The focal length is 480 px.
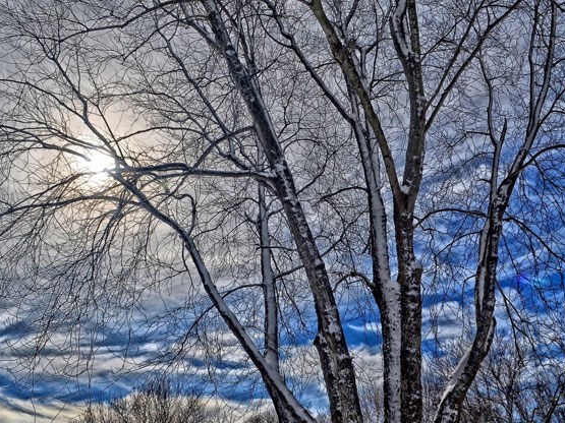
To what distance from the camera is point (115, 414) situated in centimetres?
2572

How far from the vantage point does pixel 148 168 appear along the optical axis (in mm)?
4314

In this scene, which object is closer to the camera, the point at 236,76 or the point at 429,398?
the point at 236,76

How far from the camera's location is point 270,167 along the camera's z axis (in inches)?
200

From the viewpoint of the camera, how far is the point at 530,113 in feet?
15.8

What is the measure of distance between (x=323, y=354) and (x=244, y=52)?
403cm

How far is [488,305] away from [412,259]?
0.80 metres

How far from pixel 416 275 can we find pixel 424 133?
141 cm

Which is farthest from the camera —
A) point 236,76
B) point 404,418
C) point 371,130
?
point 371,130

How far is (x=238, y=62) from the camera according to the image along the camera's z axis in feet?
16.6

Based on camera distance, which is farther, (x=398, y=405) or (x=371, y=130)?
(x=371, y=130)

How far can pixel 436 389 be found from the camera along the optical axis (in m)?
18.3

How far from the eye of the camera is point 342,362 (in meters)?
4.33

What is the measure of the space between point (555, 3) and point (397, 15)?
5.21ft

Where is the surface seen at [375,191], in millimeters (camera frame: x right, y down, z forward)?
(1004, -215, 5111)

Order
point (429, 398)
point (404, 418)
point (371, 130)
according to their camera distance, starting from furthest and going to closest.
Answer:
1. point (429, 398)
2. point (371, 130)
3. point (404, 418)

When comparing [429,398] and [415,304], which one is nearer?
[415,304]

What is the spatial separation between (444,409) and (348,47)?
3.54m

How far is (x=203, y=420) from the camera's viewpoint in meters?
24.0

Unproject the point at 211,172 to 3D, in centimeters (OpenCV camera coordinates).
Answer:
(-68, -38, 459)

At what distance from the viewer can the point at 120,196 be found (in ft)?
15.4

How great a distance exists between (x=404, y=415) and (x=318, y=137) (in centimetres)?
406

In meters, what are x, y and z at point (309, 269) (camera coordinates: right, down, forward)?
(0.27, 0.57, 4.59)
